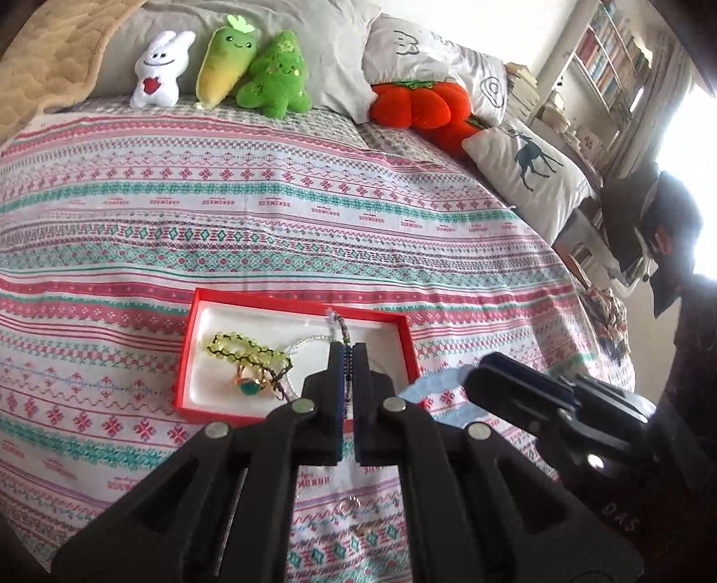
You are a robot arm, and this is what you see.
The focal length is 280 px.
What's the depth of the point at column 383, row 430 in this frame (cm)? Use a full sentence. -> The point at column 383, row 430 has a depth from the camera of 7 cm.
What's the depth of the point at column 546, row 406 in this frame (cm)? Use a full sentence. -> The point at column 546, row 406 has a depth from the camera of 8 cm.
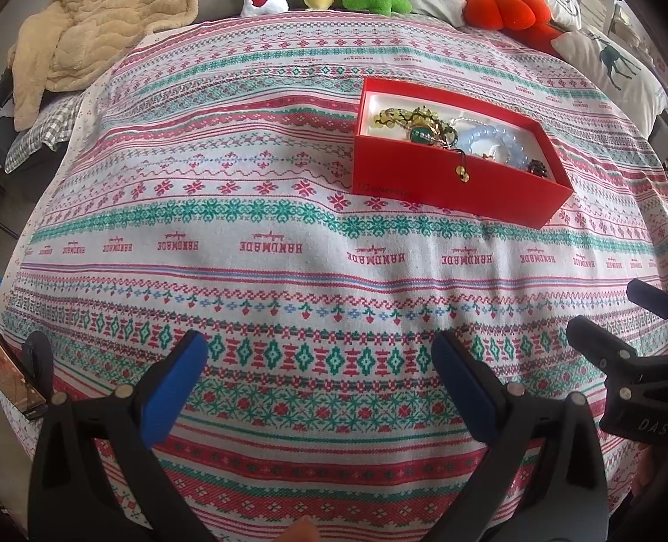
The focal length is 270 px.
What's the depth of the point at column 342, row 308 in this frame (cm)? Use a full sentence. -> The point at column 342, row 308 has a depth from the camera of 16 cm.
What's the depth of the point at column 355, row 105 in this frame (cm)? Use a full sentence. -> The point at column 355, row 105 has a depth from the camera of 24 cm.
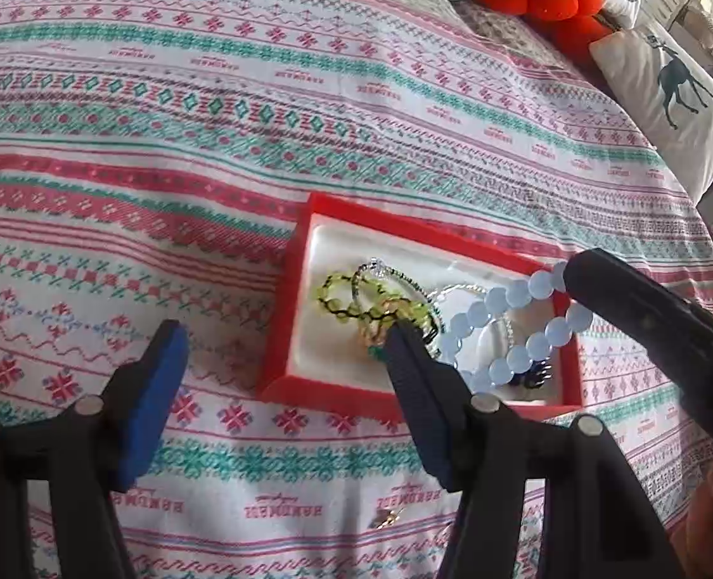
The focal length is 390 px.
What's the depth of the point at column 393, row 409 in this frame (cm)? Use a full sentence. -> The point at column 393, row 409 has a depth from the camera of 18 cm.
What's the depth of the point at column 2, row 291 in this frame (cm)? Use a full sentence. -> The point at column 2, row 291 has a depth from the camera of 13 cm.
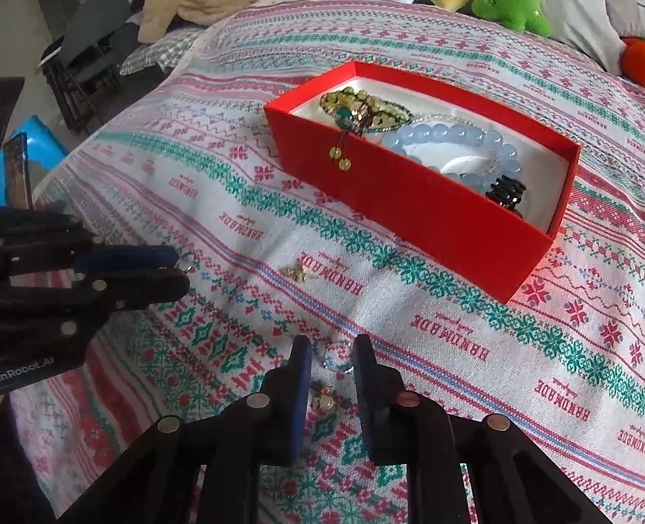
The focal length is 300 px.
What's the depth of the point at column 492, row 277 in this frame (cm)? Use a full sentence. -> The point at column 492, row 277 has a depth from the camera of 13 cm.
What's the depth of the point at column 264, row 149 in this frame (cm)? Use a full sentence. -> The point at column 264, row 149 has a depth from the camera of 22 cm.
